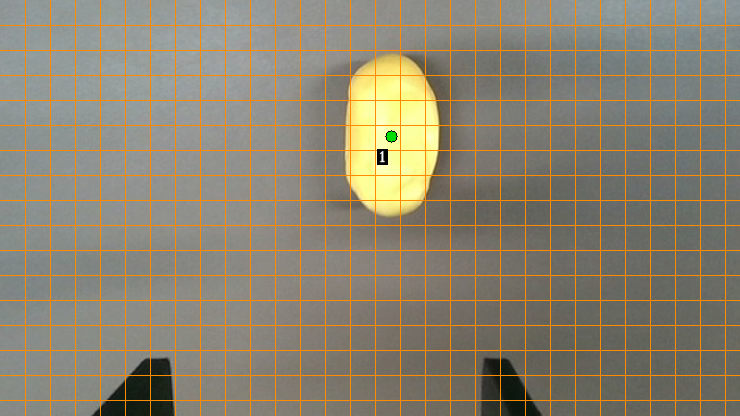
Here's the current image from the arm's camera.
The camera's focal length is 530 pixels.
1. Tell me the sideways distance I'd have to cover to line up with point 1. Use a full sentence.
I need to move sideways to line up with point 1, and the move is 2.5 centimetres right.
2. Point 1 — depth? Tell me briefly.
Point 1 sits 26.1 centimetres from the camera.
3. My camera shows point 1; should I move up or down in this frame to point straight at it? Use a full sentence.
In the camera picture, the vertical way to aim at point 1 is up.
